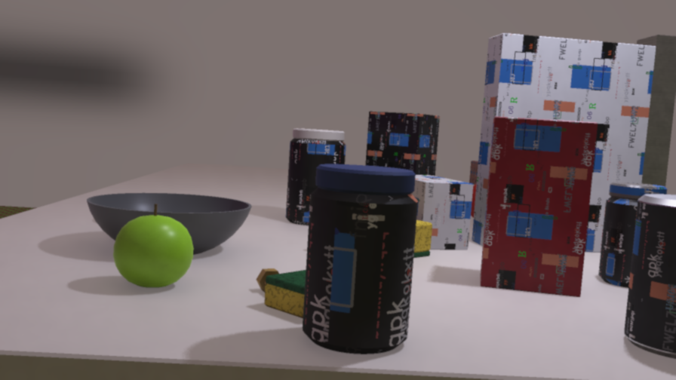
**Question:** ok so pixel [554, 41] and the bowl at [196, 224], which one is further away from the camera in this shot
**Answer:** Probably pixel [554, 41].

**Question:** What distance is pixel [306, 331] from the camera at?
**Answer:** It's roughly 458 mm from the lens.

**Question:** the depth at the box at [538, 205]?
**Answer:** 650 mm or so.

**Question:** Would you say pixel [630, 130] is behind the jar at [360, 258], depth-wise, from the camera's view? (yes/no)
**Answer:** Yes.

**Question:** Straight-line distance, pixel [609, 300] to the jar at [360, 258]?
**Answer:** They're about 326 mm apart.

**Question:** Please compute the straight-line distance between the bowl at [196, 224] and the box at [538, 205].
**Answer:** My estimate is 332 mm.

